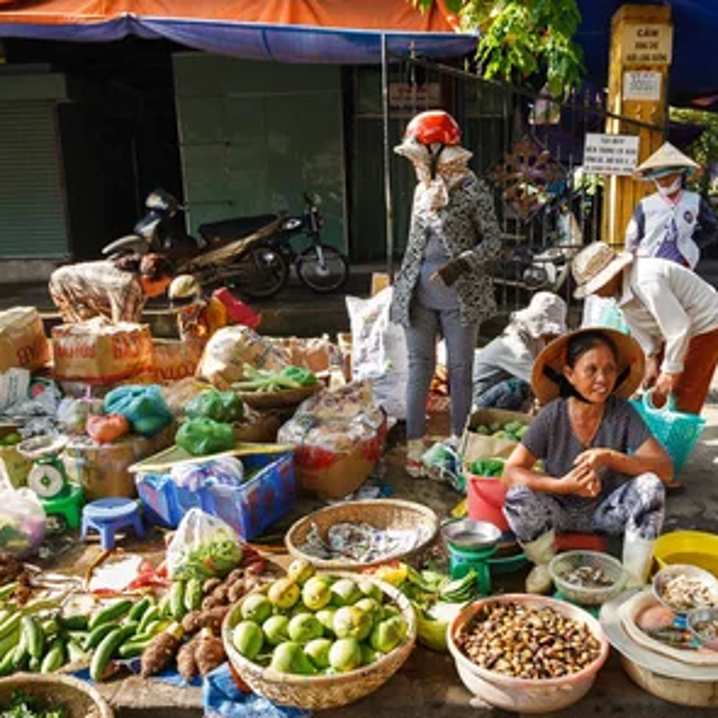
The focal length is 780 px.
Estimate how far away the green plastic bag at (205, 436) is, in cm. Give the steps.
Endpoints: (174, 438), (236, 438)
Actual size ≈ 34.9 cm
Size in the image = 236 − 174 = 62 px
Distance from the camera = focal length × actual size / size in the image = 780 × 34.9 / 62 = 439.1 cm
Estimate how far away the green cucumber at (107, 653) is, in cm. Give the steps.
Endpoints: (120, 626), (90, 678)
Actual size ≈ 24.5 cm
Size in the image = √((120 − 90)² + (678 − 626)²) = 60 px
Distance from the camera = focal length × actual size / size in the image = 780 × 24.5 / 60 = 318.5 cm
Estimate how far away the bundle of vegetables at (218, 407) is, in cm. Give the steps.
Endpoints: (184, 405), (244, 412)
Actual size ≈ 37.0 cm
Size in the image = √((244 − 184)² + (412 − 405)²) = 60 px
Distance from the camera = focal length × actual size / size in the image = 780 × 37.0 / 60 = 481.0 cm
